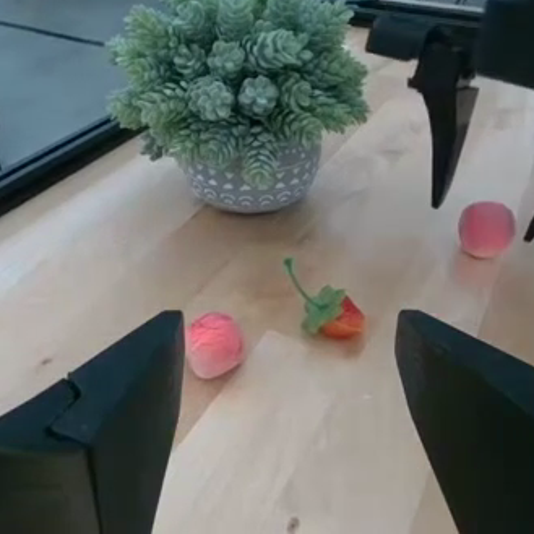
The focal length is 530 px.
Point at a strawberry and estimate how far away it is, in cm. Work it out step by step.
Position in the image: (335, 320)
Endpoints: (304, 327), (329, 286)
Apparent span = √((329 - 304)² + (327 - 286)²) = 48 px
Real span ≈ 2.4 cm
Distance = focal length × real span / apparent span = 530 × 2.4 / 48 = 26.5 cm
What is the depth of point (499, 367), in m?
0.08
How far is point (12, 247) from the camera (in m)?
0.33
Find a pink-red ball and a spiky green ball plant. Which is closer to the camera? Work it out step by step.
Pink-red ball: pixel (487, 218), depth ≈ 30.1 cm
Spiky green ball plant: pixel (241, 68), depth ≈ 27.2 cm
Comparison: 27.2 < 30.1
Closer: spiky green ball plant
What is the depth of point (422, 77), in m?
0.28
